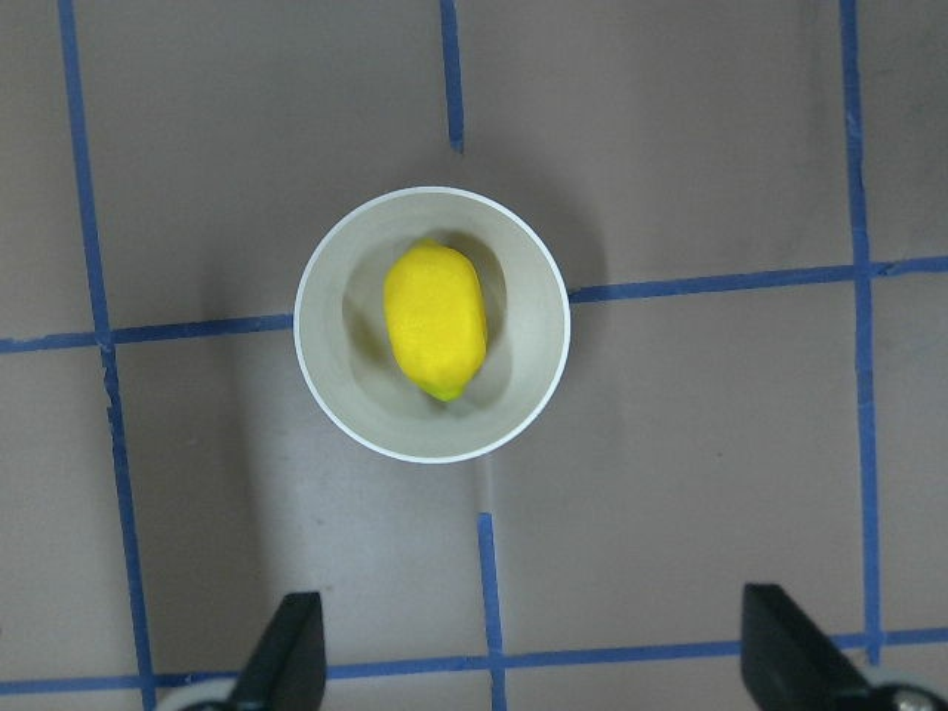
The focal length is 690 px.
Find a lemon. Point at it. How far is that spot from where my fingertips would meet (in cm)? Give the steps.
Where the fingertips would meet: pixel (527, 603), depth ~ 16.0 cm
Lemon: pixel (436, 319), depth ~ 39.6 cm
Ahead = object depth - fingertip depth = 39.6 - 16.0 = 23.6 cm
Right of the fingertips ~ -3.5 cm
Down from the fingertips ~ -7.9 cm
Distance = sqrt(ahead**2 + right**2 + down**2) = sqrt(23.6**2 + (-3.5)**2 + (-7.9)**2) = 25.1 cm
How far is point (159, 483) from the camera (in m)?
0.463
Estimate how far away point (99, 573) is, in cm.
47.0
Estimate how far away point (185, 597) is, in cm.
46.8
